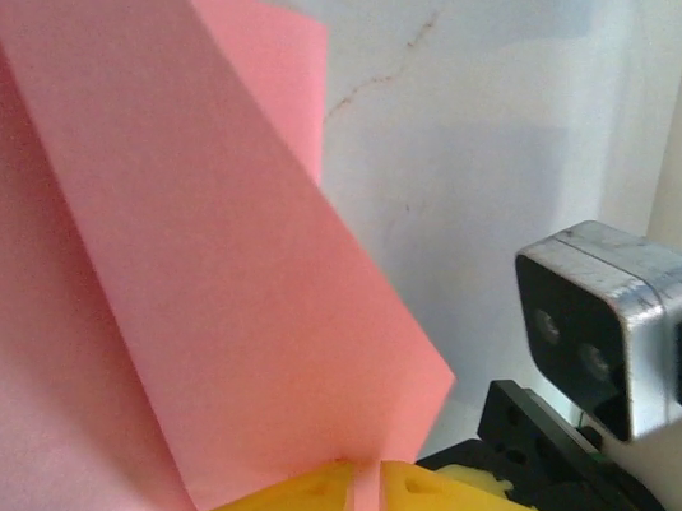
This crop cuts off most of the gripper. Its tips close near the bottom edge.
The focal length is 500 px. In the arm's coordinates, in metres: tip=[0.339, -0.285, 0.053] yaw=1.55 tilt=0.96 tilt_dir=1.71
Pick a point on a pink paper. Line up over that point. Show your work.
Pink paper: pixel (282, 358)
Spot straight below the gripper: (275, 445)
Error right in the image ≈ 0.004 m
Error up in the image ≈ 0.019 m
Image right, in the arm's axes = (cos(yaw), sin(yaw)) = (cos(1.55), sin(1.55)) = (0.021, 1.000)
Image up, in the arm's axes = (-sin(yaw), cos(yaw)) = (-1.000, 0.021)
Move = error right × image right + error up × image up = 0.004 × (0.021, 1.000) + 0.019 × (-1.000, 0.021) = (-0.019, 0.004) m
Target = tip + move = (0.339, -0.285) + (-0.019, 0.004) = (0.320, -0.281) m
Length of the move = √((-0.019)² + 0.004²) = 0.019 m
Lined up already (within 0.02 m)? 0.019 < 0.02, so yes
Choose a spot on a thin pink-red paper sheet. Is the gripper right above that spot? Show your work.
Thin pink-red paper sheet: pixel (159, 122)
Spot straight below the gripper: (275, 445)
Error right in the image ≈ -0.014 m
Error up in the image ≈ 0.065 m
Image right, in the arm's axes = (cos(yaw), sin(yaw)) = (cos(1.55), sin(1.55)) = (0.021, 1.000)
Image up, in the arm's axes = (-sin(yaw), cos(yaw)) = (-1.000, 0.021)
Move = error right × image right + error up × image up = -0.014 × (0.021, 1.000) + 0.065 × (-1.000, 0.021) = (-0.065, -0.013) m
Target = tip + move = (0.339, -0.285) + (-0.065, -0.013) = (0.274, -0.298) m
Length of the move = √((-0.065)² + (-0.013)²) = 0.066 m
Lined up (within 0.02 m)? 0.066 ≥ 0.02, so no
